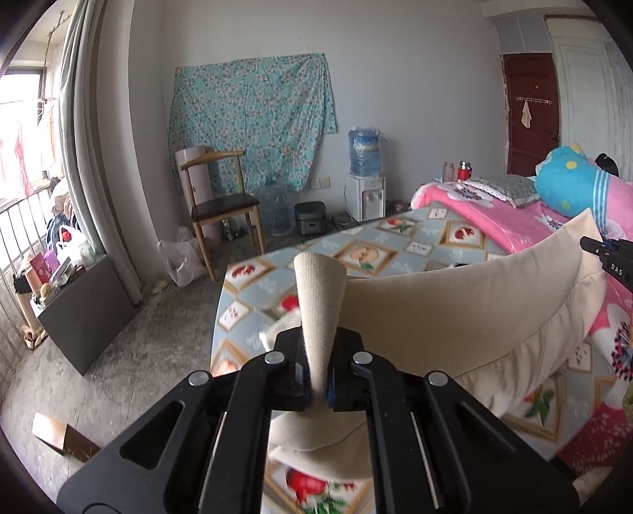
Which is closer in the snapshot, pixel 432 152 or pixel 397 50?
pixel 397 50

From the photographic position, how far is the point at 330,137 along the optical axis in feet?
6.161

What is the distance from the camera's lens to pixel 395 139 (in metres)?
1.989

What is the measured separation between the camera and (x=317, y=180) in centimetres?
202.0

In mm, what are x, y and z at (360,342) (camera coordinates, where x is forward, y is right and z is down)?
(89, 16, 35)

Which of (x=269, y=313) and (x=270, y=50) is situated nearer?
(x=269, y=313)

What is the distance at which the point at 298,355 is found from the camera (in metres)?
0.082

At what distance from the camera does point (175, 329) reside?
1031 millimetres

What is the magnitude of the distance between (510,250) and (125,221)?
76.36 inches

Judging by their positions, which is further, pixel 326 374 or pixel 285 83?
pixel 285 83

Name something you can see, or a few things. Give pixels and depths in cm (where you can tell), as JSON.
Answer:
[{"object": "wooden chair", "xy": [222, 206], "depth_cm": 131.5}, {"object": "large beige garment", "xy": [454, 312]}, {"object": "water dispenser", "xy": [365, 185]}, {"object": "patterned blue sheet", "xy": [379, 245], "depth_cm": 62.1}, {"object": "dark cabinet", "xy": [82, 312]}]

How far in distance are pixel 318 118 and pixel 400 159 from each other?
85.3 centimetres

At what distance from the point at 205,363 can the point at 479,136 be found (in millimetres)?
3240

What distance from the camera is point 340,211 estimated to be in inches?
85.98

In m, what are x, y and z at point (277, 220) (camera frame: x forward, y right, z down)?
(1.856, -0.320, -0.248)

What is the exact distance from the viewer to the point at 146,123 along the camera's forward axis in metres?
1.166

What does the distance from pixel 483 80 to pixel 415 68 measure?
109.1cm

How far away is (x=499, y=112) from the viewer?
2.052m
